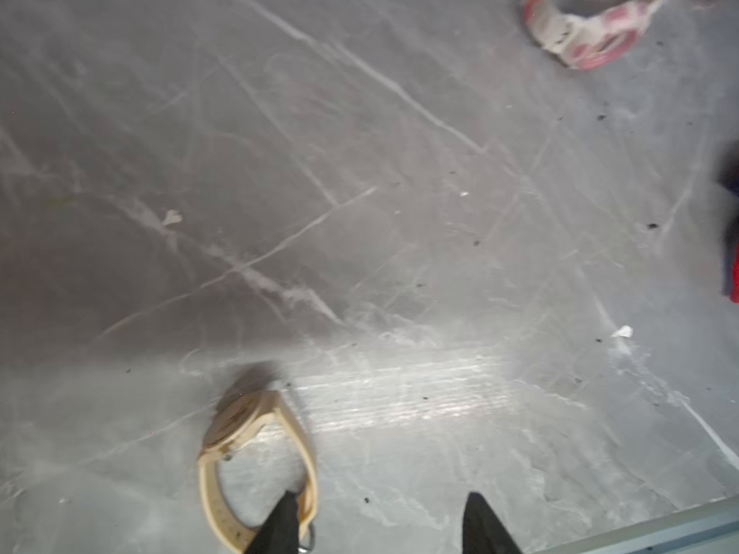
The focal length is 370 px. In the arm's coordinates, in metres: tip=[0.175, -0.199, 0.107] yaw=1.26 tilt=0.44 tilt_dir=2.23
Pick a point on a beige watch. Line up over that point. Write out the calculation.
Beige watch: pixel (257, 409)
Spot straight below the gripper: (336, 388)
Error right in the image ≈ -0.035 m
Error up in the image ≈ 0.002 m
Image right, in the arm's axes = (cos(yaw), sin(yaw)) = (cos(1.26), sin(1.26)) = (0.306, 0.952)
Image up, in the arm's axes = (-sin(yaw), cos(yaw)) = (-0.952, 0.306)
Move = error right * image right + error up * image up = -0.035 * (0.306, 0.952) + 0.002 * (-0.952, 0.306) = (-0.013, -0.033) m
Target = tip + move = (0.175, -0.199) + (-0.013, -0.033) = (0.162, -0.232) m
Distance to move = sqrt((-0.013)^2 + (-0.033)^2) = 0.035 m
Lined up before the move (within 0.02 m)? 0.035 >= 0.02, so no
